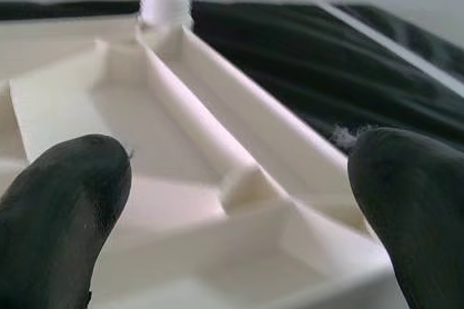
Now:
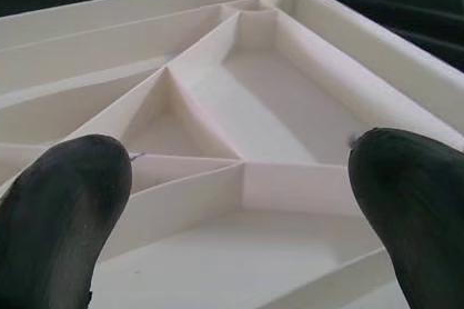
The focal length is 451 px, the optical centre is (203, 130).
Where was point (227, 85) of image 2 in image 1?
[84, 111]
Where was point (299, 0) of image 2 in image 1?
[182, 44]
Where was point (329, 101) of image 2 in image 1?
[174, 132]
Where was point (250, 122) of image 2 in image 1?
hidden
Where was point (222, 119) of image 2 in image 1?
[62, 139]
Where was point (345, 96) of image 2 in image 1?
[186, 127]
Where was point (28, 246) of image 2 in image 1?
on the gripper
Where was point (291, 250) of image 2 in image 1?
hidden
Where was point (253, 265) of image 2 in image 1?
hidden
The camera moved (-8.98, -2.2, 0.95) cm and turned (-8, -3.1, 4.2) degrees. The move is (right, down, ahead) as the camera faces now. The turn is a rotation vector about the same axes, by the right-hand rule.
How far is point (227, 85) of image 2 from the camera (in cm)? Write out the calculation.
Same point in image 1: (84, 111)
Lens distortion: small
With the camera's turn undone = (84, 111) rotated by (8, 3.1, -4.2) degrees = (105, 56)
Disparity in x = 105 - 227 = -122 px
Pixels from centre = 105 - 203 = -98 px
Depth = (focal length * move right - pixels from centre * move ahead) / disparity = (451 * (-8.98) - (-98) * 0.95) / (-122) = (-4049.98 - (-93.1)) / (-122) = -3956.88 / (-122) = 32.4 cm
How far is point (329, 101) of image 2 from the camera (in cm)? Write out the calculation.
Same point in image 1: (174, 132)
Lens distortion: small
With the camera's turn undone = (174, 132) rotated by (8, 3.1, -4.2) degrees = (196, 70)
Disparity in x = 196 - 329 = -133 px
Pixels from centre = 196 - 203 = -7 px
Depth = (focal length * move right - pixels from centre * move ahead) / disparity = (451 * (-8.98) - (-7) * 0.95) / (-133) = (-4049.98 - (-6.65)) / (-133) = -4043.33 / (-133) = 30.4 cm
